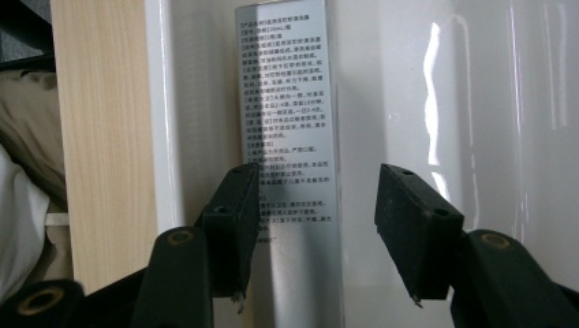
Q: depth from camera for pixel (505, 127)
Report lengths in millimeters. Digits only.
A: 189
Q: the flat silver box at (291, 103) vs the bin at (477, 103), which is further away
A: bin
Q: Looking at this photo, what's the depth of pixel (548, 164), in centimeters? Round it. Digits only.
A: 19
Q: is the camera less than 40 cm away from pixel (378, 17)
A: Yep
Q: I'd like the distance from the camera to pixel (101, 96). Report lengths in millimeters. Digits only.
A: 221
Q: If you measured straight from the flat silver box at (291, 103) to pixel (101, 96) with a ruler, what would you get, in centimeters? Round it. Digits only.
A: 18
